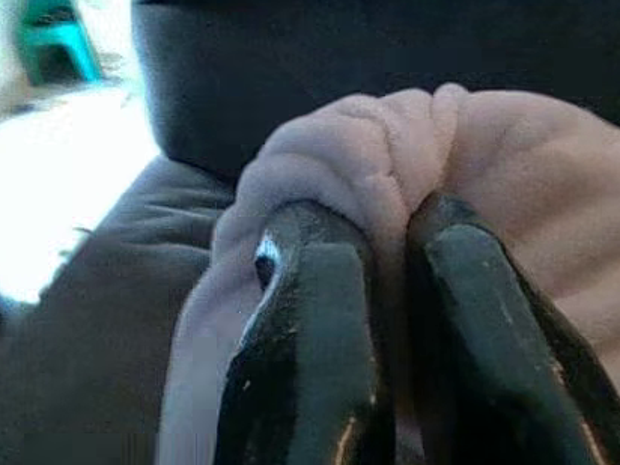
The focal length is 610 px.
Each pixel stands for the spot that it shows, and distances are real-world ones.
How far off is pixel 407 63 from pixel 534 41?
0.405 feet

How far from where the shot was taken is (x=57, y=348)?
456mm

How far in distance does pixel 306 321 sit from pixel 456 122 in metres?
0.064

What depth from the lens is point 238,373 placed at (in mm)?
62

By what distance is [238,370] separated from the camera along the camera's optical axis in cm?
6.2

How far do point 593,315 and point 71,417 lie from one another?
386mm

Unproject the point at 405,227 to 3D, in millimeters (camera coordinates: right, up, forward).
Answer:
(14, 1, 89)

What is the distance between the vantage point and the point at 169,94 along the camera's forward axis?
25.90 inches

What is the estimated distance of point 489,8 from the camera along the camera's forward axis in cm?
57.4

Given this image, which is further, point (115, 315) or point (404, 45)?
point (404, 45)

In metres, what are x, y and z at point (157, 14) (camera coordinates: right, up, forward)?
(-0.166, 0.237, 0.649)

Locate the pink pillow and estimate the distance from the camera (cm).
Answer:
[554, 202], 10.7 cm

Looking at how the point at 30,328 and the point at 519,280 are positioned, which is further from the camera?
the point at 30,328

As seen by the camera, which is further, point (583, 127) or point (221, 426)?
point (583, 127)

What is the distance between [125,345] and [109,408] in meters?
0.058

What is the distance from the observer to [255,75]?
618 mm

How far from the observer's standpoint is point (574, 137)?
0.116 meters

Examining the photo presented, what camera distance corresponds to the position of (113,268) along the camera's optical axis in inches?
21.37
